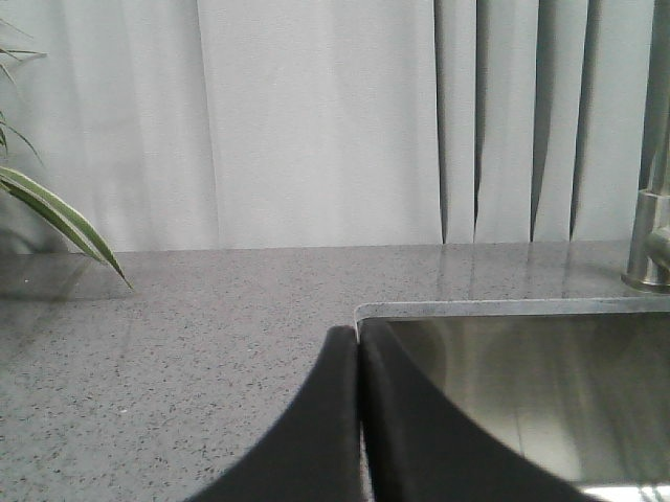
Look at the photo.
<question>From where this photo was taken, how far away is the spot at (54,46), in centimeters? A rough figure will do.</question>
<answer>60 centimeters.</answer>
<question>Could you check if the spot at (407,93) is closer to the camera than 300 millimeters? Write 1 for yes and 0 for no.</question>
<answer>0</answer>
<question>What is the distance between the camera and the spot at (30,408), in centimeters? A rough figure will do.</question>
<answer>34 centimeters.</answer>
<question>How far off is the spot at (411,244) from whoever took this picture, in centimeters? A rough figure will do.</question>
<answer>65 centimeters.</answer>
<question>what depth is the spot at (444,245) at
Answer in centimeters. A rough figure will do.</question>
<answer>64 centimeters.</answer>
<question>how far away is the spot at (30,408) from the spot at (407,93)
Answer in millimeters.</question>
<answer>474 millimeters.</answer>
